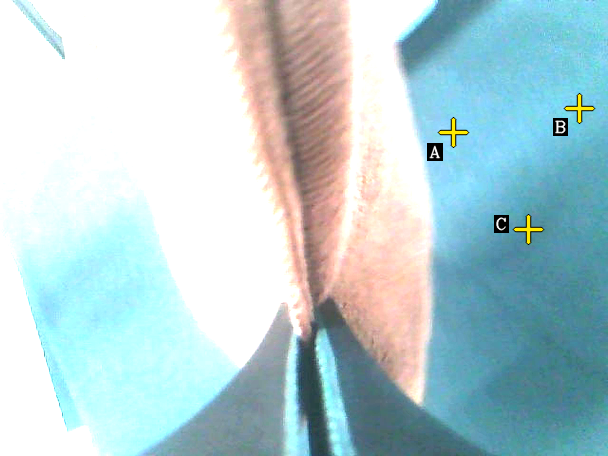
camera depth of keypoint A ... 40.5 cm
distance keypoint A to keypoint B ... 8.0 cm
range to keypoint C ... 35.9 cm
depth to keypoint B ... 38.5 cm
